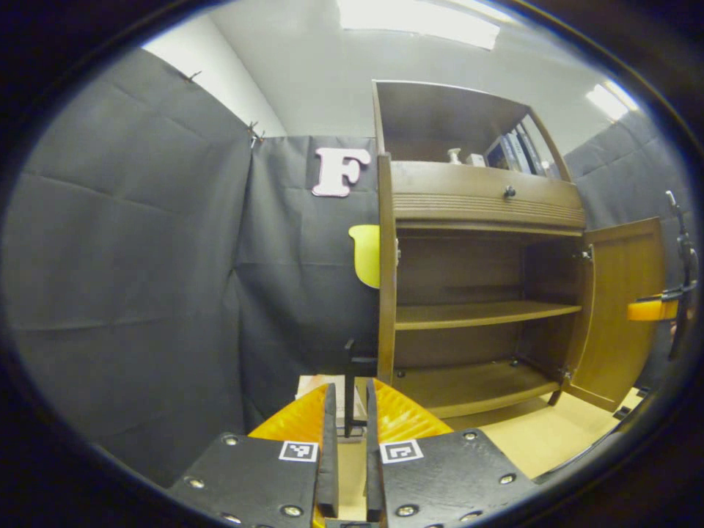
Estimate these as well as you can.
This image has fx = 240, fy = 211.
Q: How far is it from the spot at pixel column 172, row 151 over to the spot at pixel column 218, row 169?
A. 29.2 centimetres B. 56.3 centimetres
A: A
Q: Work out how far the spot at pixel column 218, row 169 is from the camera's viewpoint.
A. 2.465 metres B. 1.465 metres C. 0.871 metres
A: C
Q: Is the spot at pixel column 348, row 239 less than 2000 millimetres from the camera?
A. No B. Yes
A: B
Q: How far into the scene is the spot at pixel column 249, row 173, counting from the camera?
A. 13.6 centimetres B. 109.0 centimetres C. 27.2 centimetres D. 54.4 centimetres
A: B
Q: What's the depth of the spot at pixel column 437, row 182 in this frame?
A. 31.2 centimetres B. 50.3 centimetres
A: B
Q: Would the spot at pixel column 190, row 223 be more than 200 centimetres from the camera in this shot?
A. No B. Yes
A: A
